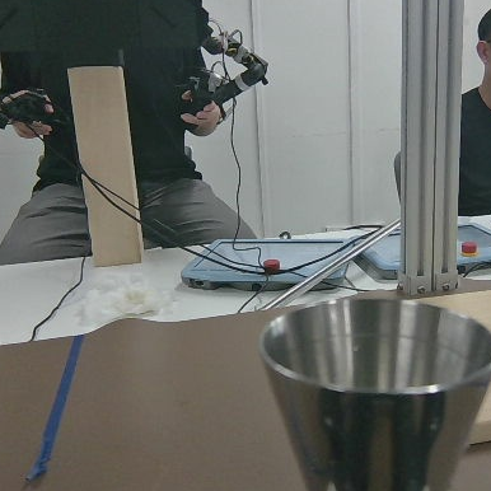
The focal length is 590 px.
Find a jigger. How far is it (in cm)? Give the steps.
Location: (397, 448)
Endpoints: (283, 416), (475, 416)
Size in pixels = 475 - 283 = 192 px
Real size ≈ 6.3 cm
Depth = focal length × real size / size in pixels = 590 × 6.3 / 192 = 19.4 cm
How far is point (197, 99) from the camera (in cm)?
126.1
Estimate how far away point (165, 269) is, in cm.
117.2
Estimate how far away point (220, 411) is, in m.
0.48
